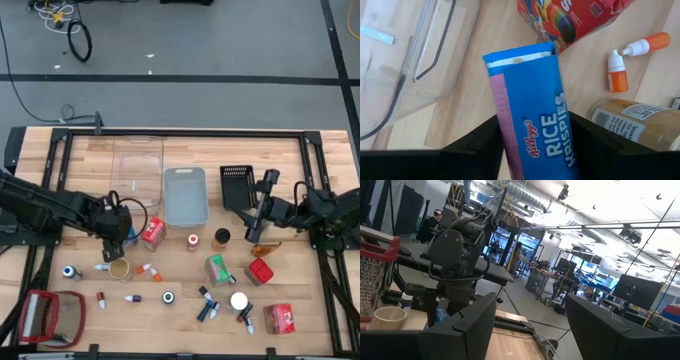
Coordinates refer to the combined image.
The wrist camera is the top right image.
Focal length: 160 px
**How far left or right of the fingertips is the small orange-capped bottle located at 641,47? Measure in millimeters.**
Close to 127 millimeters right.

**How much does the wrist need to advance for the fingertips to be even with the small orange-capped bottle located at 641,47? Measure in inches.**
Roughly 3.7 inches ahead of the tips.

